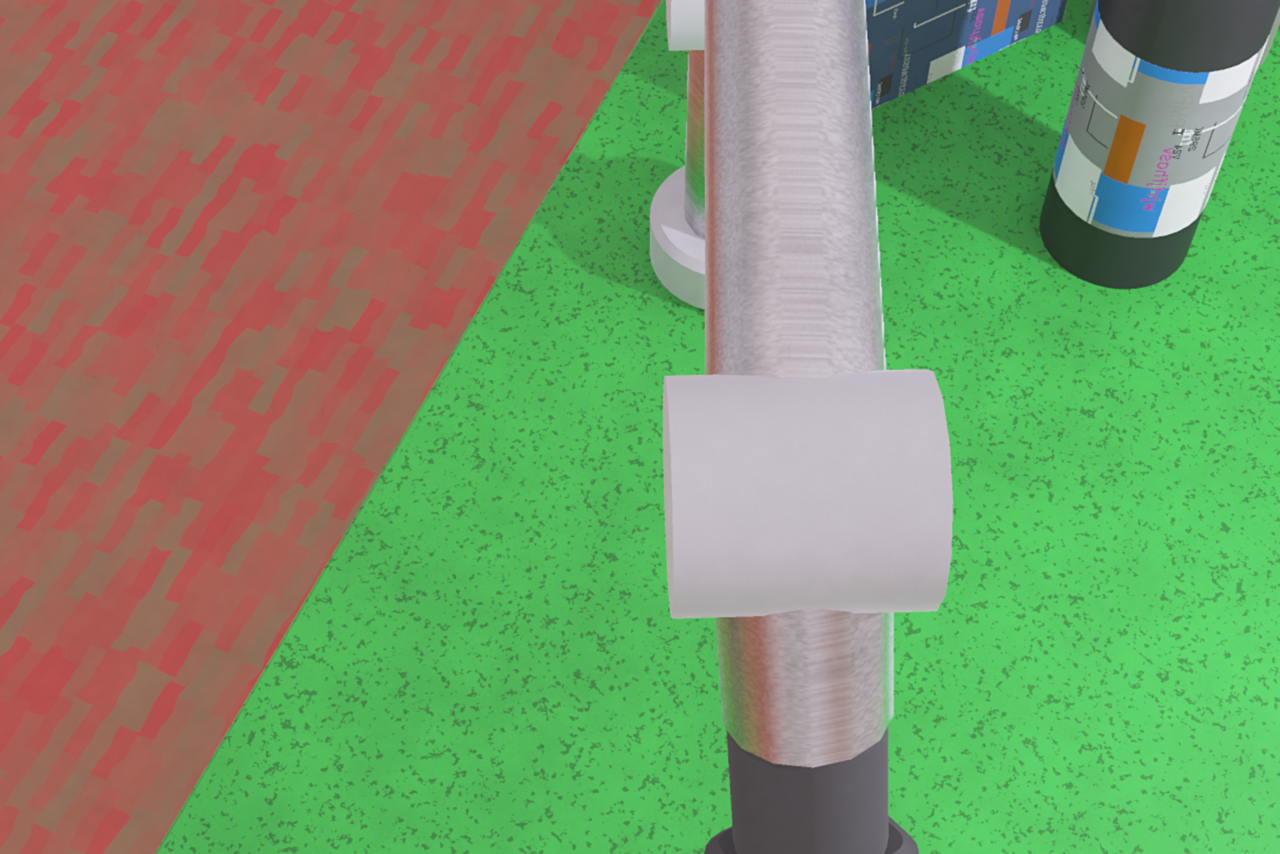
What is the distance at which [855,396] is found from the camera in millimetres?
449

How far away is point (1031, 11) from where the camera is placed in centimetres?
102.4

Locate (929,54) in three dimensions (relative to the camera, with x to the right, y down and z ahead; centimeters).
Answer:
(15.3, -19.7, 100.1)

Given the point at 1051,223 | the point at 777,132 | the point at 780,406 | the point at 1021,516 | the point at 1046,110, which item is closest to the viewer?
the point at 780,406

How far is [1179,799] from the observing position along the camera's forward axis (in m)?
0.79

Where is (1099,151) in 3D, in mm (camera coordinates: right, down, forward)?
(213, -128, 878)

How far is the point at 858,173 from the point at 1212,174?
450mm

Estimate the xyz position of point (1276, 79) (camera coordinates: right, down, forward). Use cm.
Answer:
(34.4, -18.8, 102.4)

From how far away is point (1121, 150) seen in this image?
34.15 inches

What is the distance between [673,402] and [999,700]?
1.358 ft

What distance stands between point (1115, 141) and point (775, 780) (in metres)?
0.47

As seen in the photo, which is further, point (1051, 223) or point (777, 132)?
point (1051, 223)

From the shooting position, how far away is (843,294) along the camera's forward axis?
0.47 metres

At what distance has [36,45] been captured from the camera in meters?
2.27

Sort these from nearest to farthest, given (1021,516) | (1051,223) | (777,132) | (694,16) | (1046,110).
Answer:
(777,132)
(694,16)
(1021,516)
(1051,223)
(1046,110)

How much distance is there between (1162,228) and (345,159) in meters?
1.41

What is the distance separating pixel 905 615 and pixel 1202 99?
10.32 inches

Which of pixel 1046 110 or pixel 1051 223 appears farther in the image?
pixel 1046 110

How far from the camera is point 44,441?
1.95 meters

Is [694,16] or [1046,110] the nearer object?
[694,16]

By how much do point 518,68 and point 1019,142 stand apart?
4.359ft

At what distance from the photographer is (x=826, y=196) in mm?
485

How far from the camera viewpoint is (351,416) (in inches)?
77.42
